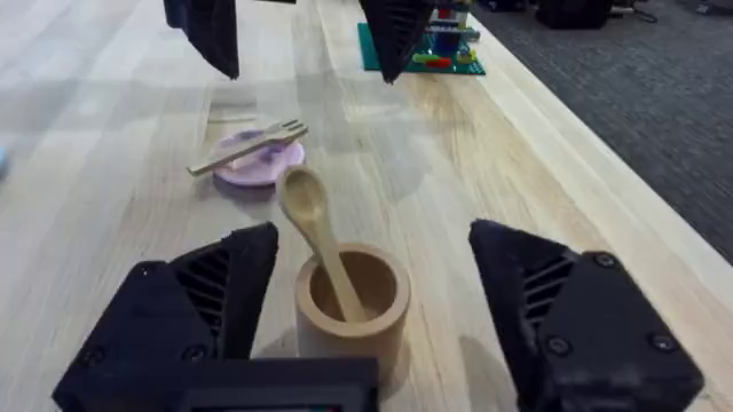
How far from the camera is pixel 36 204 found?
0.311 metres

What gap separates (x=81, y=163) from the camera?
35.1 centimetres

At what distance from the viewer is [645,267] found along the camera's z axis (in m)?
0.313

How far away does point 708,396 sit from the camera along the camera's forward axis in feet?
0.787

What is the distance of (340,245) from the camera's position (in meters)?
0.228

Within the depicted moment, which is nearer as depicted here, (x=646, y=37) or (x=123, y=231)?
(x=123, y=231)

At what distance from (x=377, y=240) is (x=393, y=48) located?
0.136 meters

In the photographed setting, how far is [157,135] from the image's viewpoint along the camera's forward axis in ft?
1.274

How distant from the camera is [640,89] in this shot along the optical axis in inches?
103.42

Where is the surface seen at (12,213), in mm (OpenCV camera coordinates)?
(-260, 10, 302)

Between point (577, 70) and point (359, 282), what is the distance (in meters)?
3.037

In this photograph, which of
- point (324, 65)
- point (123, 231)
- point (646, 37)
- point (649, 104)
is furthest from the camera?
point (646, 37)

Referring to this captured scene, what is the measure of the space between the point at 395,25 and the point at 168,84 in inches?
11.77

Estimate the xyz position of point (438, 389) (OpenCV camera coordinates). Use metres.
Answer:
(0.037, 0.105, 0.231)

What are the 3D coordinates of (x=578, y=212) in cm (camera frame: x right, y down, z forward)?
(17.5, 1.0, 35.4)

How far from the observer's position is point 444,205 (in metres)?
0.347

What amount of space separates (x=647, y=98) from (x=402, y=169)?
109.25 inches

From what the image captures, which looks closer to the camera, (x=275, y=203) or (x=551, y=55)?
(x=275, y=203)

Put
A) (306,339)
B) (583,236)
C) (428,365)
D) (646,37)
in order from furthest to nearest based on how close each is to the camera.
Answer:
(646,37), (583,236), (428,365), (306,339)

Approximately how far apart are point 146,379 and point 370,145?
0.319 m

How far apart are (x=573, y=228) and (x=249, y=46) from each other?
45.4 cm

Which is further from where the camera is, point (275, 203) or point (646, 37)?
point (646, 37)

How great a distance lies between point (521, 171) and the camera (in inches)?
15.44
